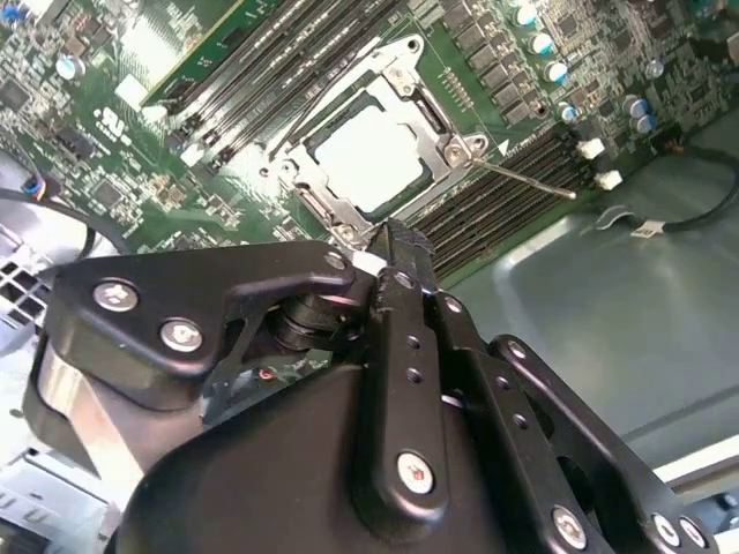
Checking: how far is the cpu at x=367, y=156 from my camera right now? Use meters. 0.223 m or so.
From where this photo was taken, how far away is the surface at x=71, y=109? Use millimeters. The surface at x=71, y=109 sits about 219 mm away.
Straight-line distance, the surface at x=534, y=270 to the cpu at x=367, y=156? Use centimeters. roughly 10.5 cm
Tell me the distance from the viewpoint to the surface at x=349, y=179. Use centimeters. Maybe 22.9 cm.
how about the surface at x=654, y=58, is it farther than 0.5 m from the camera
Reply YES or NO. NO
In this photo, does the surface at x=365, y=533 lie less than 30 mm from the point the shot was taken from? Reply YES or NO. NO
